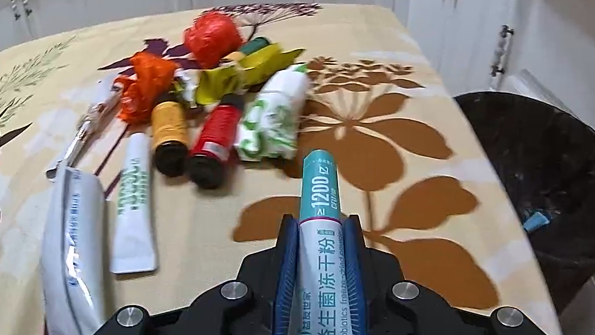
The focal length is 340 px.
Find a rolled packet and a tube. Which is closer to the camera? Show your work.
Rolled packet: at (274, 117), depth ≈ 19.6 cm
Tube: at (133, 211), depth ≈ 15.6 cm
Depths: 15.6 < 19.6
Closer to the camera: tube
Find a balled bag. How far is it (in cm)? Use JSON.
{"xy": [210, 37], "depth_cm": 26.9}
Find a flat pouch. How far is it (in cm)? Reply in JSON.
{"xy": [72, 255], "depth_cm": 10.9}
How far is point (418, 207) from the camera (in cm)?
17.3
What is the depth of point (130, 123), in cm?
23.3
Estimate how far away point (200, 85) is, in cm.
22.7
